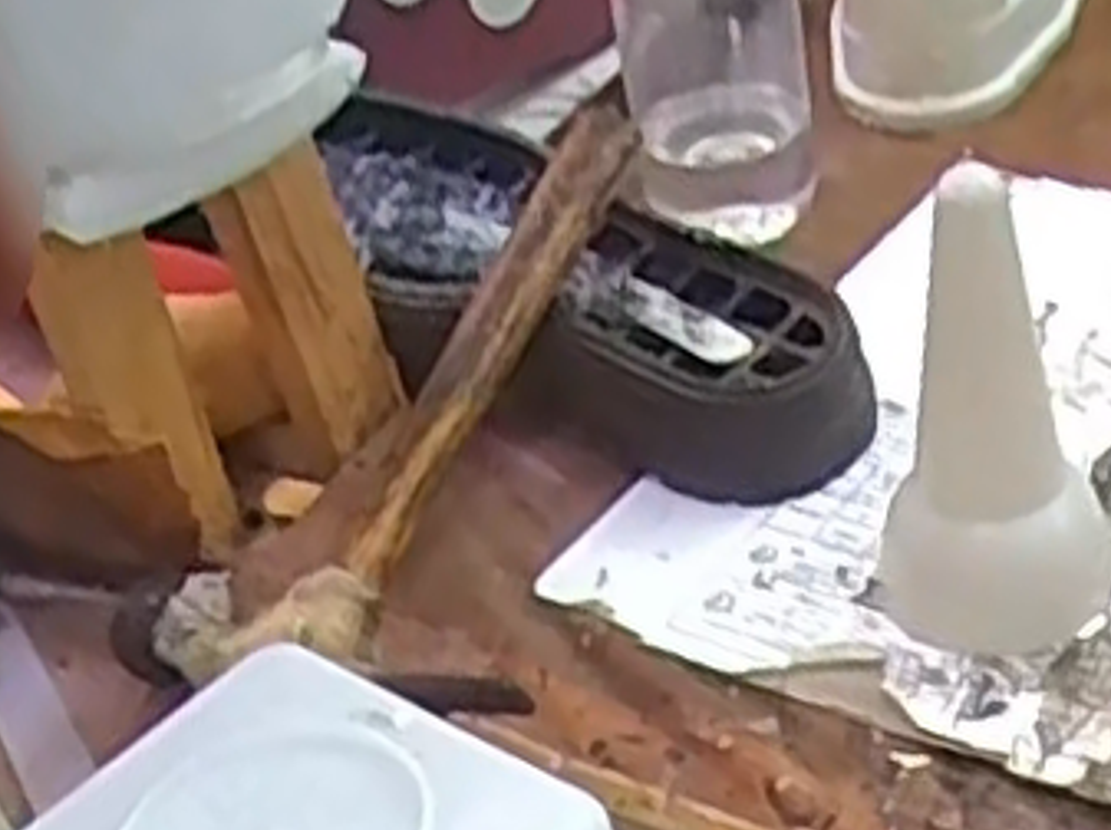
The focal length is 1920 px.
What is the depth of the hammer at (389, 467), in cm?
62.9
